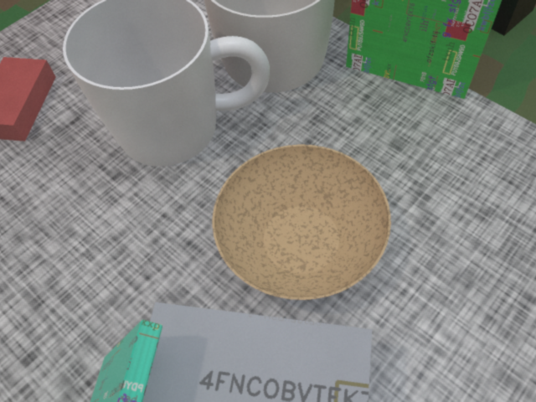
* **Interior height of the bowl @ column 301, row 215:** 24 millimetres
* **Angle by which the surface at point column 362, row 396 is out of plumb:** 90°
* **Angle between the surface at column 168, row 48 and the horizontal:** 85°
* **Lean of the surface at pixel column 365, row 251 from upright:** 43°
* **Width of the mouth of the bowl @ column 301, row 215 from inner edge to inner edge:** 83 millimetres
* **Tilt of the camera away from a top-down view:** 32°
